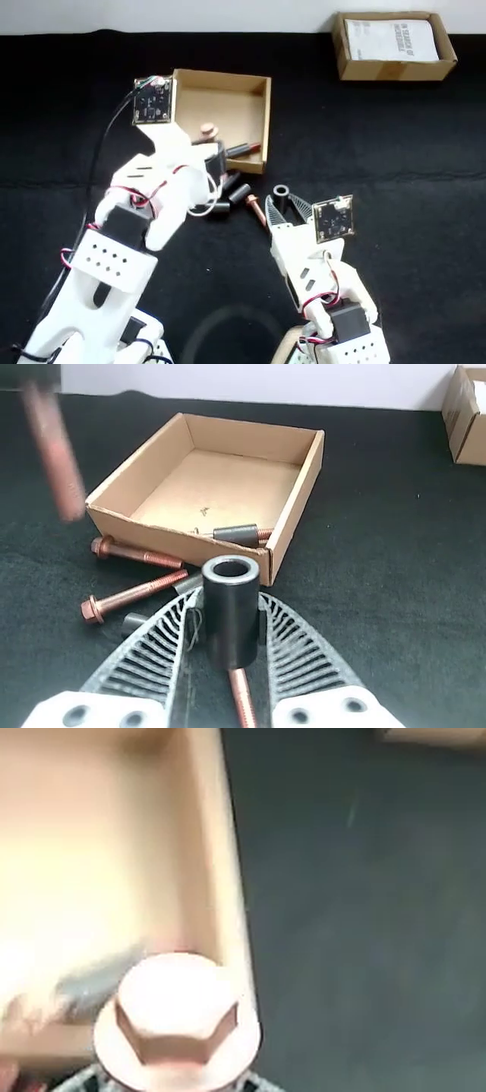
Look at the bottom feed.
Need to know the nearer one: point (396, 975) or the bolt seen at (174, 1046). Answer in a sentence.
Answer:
Looking at point (396, 975) and the bolt seen at (174, 1046), the camera sits closer to the bolt seen at (174, 1046).
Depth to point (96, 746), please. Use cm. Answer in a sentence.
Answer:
Relative to the camera, point (96, 746) sits at a depth of 34.9 cm.
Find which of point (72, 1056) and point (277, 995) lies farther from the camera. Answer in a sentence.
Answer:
Ranking point (72, 1056) and point (277, 995) by depth, the farther comes out as point (277, 995).
